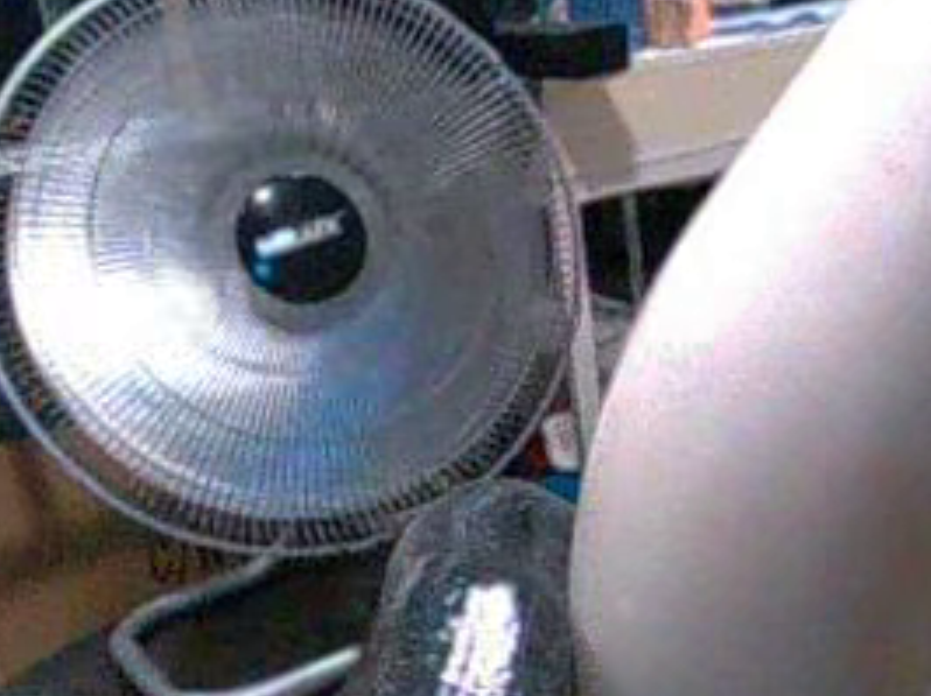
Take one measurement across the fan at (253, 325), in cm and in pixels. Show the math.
Real size ≈ 41.1 cm
Endpoints: (29, 426), (566, 186)
Size in the image = √((566 - 29)² + (426 - 186)²) = 588 px
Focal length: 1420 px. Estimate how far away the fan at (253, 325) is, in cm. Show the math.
Depth = focal length · real size / size in the image = 1420 · 41.1 / 588 = 99.3 cm
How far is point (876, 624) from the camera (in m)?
0.065
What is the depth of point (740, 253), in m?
0.066
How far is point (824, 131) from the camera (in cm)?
6.4
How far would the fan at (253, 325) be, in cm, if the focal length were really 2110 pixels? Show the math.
Depth = focal length · real size / size in the image = 2110 · 41.1 / 588 = 147.5 cm
